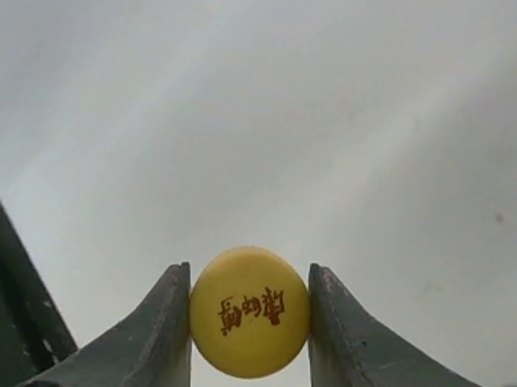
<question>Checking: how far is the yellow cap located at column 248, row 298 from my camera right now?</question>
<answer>129 millimetres</answer>
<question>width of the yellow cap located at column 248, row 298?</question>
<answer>27 millimetres</answer>
